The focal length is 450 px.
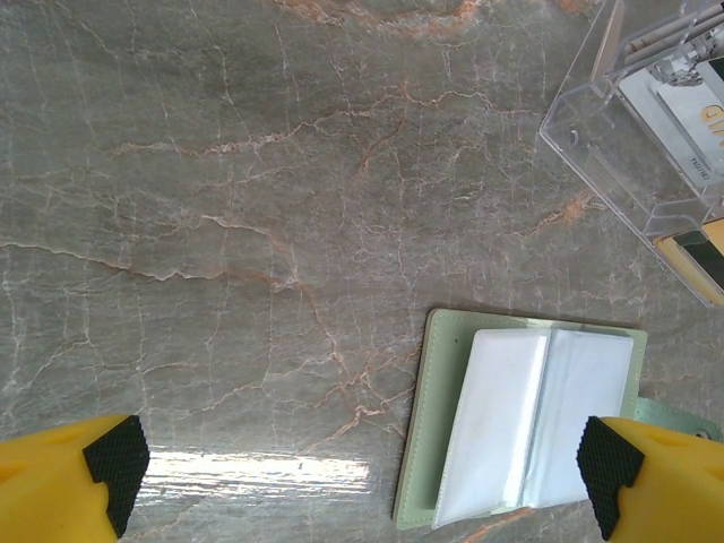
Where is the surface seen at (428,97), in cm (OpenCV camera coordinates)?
(3.0, -7.4, 18.7)

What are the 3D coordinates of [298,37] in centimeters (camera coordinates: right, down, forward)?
(-2.1, -8.5, 16.1)

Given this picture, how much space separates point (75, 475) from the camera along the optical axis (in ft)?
0.24

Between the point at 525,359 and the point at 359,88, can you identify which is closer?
the point at 359,88

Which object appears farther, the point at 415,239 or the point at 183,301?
the point at 415,239

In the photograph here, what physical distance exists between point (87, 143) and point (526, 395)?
0.21m

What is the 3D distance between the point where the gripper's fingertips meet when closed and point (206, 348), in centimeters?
8.8

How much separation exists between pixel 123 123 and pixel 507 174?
162 millimetres

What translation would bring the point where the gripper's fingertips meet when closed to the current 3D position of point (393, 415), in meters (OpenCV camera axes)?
(0.015, 0.030, 0.107)

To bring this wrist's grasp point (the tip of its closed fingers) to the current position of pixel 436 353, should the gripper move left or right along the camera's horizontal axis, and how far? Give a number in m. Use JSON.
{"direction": "right", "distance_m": 0.035}

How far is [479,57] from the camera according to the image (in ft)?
0.64

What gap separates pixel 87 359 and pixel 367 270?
0.345 ft

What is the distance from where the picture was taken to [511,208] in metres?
0.21

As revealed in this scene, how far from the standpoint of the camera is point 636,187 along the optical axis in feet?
0.82

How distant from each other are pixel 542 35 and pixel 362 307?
0.508 feet

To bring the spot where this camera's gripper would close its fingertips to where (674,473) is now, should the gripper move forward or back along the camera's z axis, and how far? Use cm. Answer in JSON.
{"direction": "back", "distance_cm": 2.6}

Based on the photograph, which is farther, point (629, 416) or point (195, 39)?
point (629, 416)

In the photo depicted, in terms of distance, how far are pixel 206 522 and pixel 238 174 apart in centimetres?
13.2

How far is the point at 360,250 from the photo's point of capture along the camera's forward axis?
18.3 centimetres

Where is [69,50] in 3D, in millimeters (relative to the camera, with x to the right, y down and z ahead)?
(-86, -67, 133)

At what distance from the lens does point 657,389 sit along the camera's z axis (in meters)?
0.29

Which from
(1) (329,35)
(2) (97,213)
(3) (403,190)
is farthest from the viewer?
(3) (403,190)

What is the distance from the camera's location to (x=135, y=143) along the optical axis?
14.3 centimetres

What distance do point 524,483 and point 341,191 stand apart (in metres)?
0.18

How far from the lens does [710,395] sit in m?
0.32

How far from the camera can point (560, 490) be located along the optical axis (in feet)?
0.81

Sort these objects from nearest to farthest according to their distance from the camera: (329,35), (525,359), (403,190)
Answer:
(329,35)
(403,190)
(525,359)
